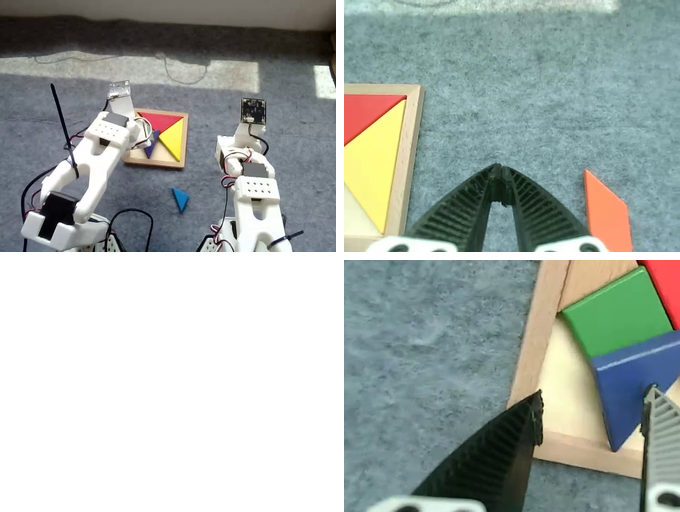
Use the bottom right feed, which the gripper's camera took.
1. The green square at <619, 314>: how long?
approx. 3.6 centimeters
2. will need to grip the green square at <619, 314>, how wide is it
approx. 2.5 centimeters
3. Distance from the tilted dark blue triangle at <641, 371> to the tray at <547, 317>?
approx. 4.2 centimeters
4. Depth estimate for the tray at <547, 317>, please.
approx. 12.9 centimeters
